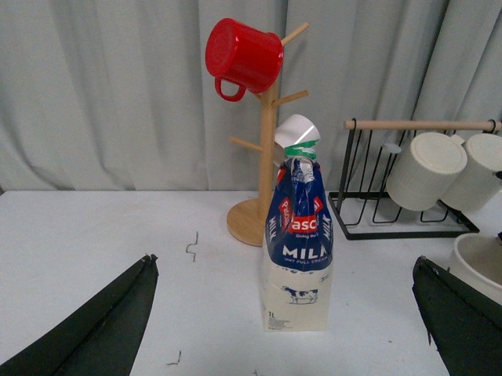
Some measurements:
[request] To reach the milk near 297,251 starting at the cup near 479,262, which would be the wrong way to move in the image, right or left?
[reply] right
[request] To make the milk near 297,251's bounding box enclose the cup near 479,262 as well, do you extend it on the right or left side?
[reply] right
